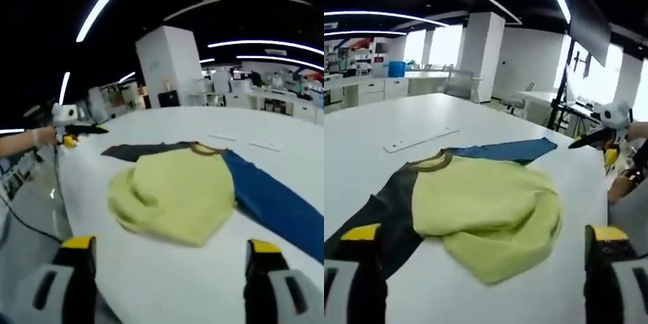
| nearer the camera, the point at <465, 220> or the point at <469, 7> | The point at <465, 220>. |
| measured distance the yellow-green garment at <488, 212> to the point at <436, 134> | 15.0 in. |
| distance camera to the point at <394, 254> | 8.2 in. |
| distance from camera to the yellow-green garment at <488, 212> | 11.9 in. |
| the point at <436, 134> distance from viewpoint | 23.0 in. |
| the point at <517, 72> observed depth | 188.8 in. |
